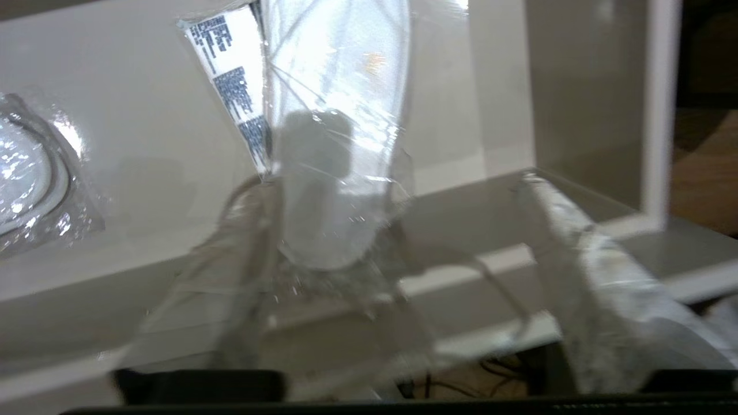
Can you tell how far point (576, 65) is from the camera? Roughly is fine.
That's 29 centimetres.

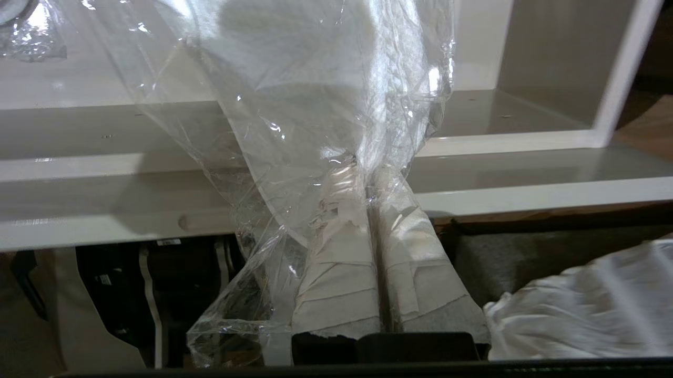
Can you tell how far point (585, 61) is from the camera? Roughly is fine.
That's 27 centimetres.

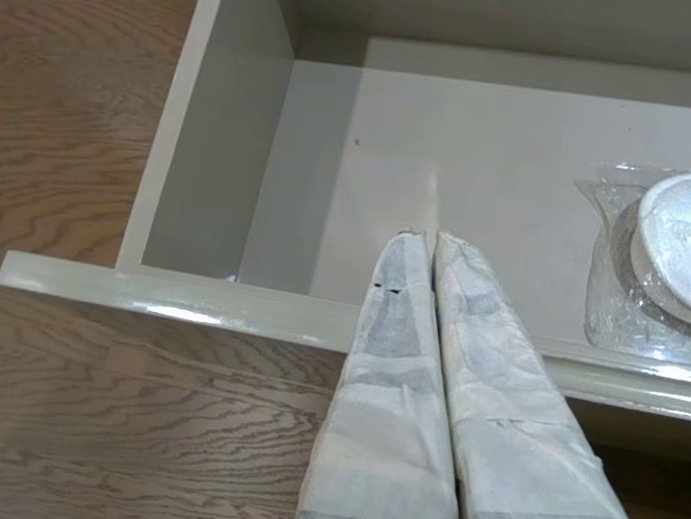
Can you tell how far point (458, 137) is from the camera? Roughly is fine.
That's 55 centimetres.

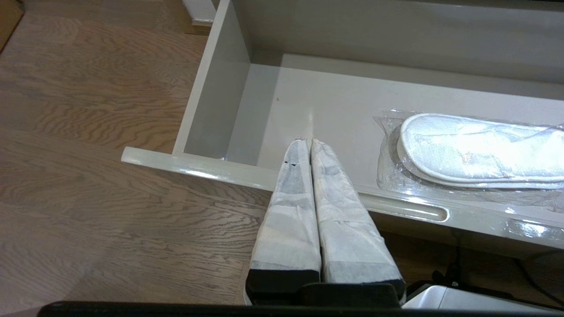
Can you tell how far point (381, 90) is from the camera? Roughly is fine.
That's 54 centimetres.

